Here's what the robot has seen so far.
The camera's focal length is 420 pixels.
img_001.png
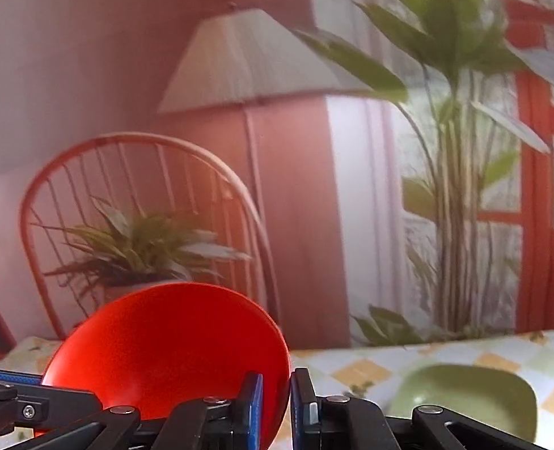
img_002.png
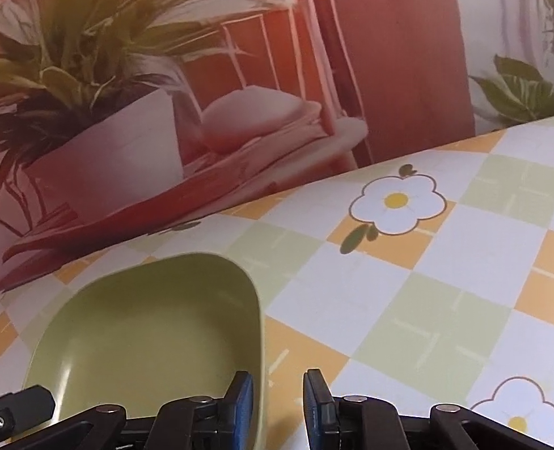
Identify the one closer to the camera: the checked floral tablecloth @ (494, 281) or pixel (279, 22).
the checked floral tablecloth @ (494, 281)

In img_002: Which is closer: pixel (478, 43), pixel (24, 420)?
pixel (24, 420)

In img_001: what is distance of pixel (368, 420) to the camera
approximately 8.4 cm

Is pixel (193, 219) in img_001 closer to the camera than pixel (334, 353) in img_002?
no

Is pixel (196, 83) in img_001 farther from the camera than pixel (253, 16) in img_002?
yes

